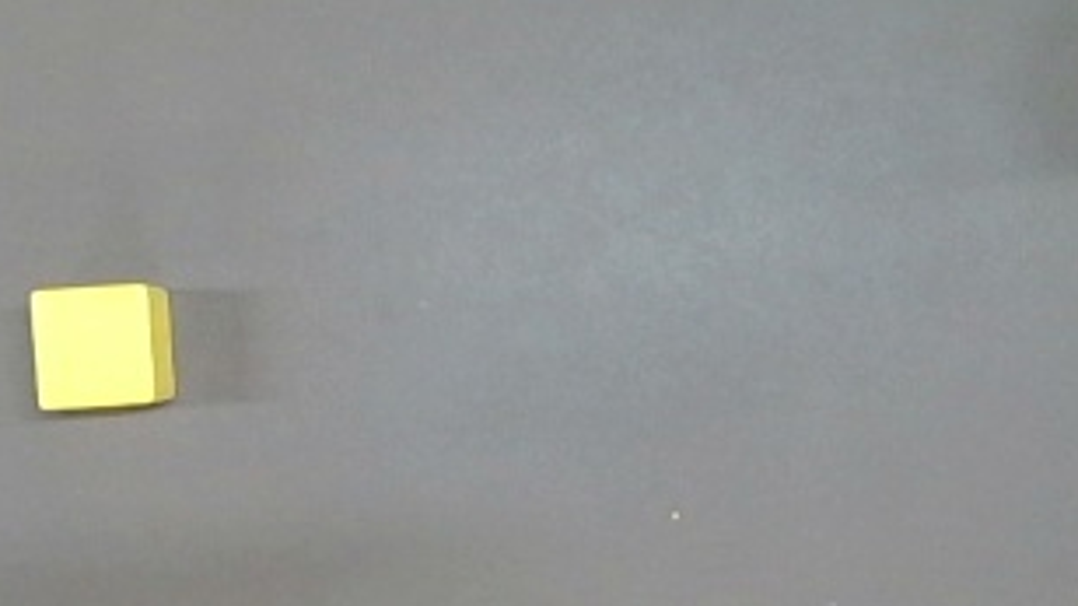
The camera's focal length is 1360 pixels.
For the yellow block, the width is 5 cm.
From the viewpoint of this photo, the yellow block is 56 cm away.
